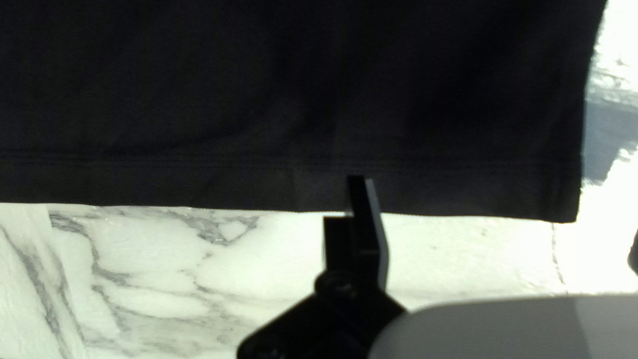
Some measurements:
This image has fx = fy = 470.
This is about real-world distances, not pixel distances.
**need distance the spot at (x=272, y=246) to the spot at (x=243, y=218)**
0.018 meters

**Estimate the depth separation of the spot at (x=115, y=274) relative to the spot at (x=207, y=108).
a. 0.053 meters
b. 0.233 meters
c. 0.112 meters**
a. 0.053 meters

**What is the distance between the camera and the spot at (x=112, y=119)?
a. 0.186 meters
b. 0.299 meters**
a. 0.186 meters

**Check which of the spot at (x=272, y=246) and the spot at (x=596, y=310) is farther from the camera.
a. the spot at (x=272, y=246)
b. the spot at (x=596, y=310)**
a. the spot at (x=272, y=246)

**Please report the distance between the lens and the spot at (x=243, y=218).
a. 0.202 meters
b. 0.127 meters**
a. 0.202 meters

**Looking at this photo, what's the depth of the spot at (x=124, y=150)?
a. 0.192 meters
b. 0.359 meters**
a. 0.192 meters

**Judging from the image, how far is the spot at (x=115, y=274) from the spot at (x=124, y=150)?
a. 0.113 meters
b. 0.074 meters**
b. 0.074 meters

